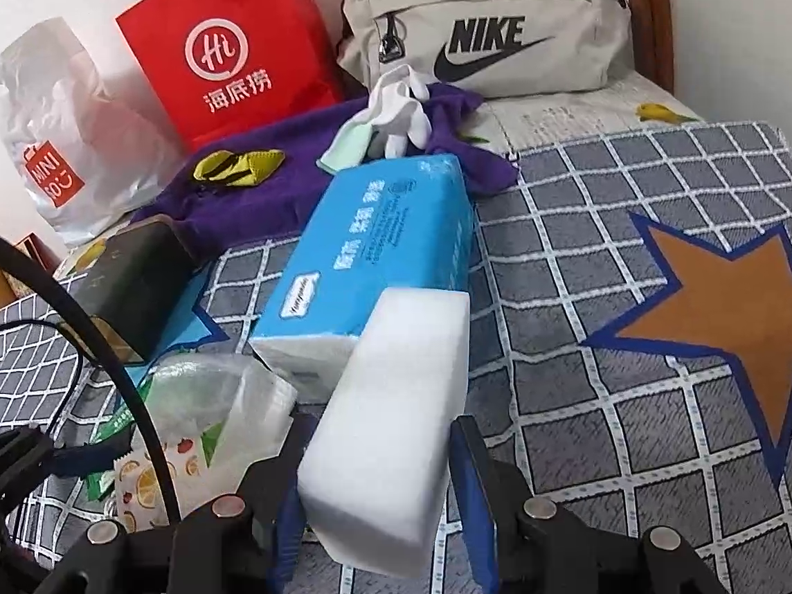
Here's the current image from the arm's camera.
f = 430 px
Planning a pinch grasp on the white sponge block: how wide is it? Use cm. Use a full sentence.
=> Side to side, the width of the white sponge block is about 3.1 cm.
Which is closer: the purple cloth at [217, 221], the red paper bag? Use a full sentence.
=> Of the purple cloth at [217, 221] and the red paper bag, the one in front from the camera's view is the purple cloth.
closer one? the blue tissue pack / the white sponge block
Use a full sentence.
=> Comparing how far the blue tissue pack and the white sponge block are from the camera, the nearer is the white sponge block.
